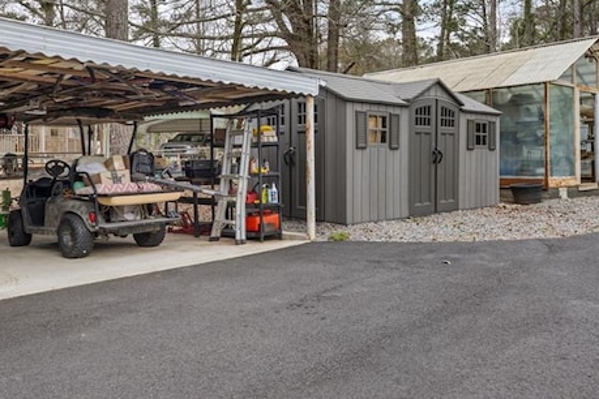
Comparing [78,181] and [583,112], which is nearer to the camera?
[78,181]

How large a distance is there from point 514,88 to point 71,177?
951 cm

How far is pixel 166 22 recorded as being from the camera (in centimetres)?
1245

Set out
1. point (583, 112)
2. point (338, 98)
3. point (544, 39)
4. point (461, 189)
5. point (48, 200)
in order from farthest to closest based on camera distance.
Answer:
point (544, 39)
point (583, 112)
point (461, 189)
point (338, 98)
point (48, 200)

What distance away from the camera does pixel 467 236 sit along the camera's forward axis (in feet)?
23.8

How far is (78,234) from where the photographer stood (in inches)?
228

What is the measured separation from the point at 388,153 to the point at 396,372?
589 centimetres

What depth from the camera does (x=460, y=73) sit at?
13.4 metres

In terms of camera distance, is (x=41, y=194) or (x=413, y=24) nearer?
(x=41, y=194)

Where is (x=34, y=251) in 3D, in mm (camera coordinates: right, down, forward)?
(-3217, 624, 6373)

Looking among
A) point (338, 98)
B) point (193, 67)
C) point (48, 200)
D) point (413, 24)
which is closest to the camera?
point (193, 67)

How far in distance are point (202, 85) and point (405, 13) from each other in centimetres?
1240

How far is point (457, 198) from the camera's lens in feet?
32.2

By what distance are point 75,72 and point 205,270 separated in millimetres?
2461

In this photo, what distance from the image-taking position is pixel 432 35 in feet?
66.7

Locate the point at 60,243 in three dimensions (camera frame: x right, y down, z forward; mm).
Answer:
(-2721, 496, 5988)

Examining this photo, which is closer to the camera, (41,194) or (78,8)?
(41,194)

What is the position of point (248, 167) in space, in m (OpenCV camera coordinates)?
(-0.65, -0.41, 6.77)

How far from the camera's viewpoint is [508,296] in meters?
4.30

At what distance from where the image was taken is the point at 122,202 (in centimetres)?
567

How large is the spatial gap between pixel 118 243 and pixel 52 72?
2.55 metres

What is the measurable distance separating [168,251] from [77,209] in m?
1.15

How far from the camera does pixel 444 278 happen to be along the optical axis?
493 cm
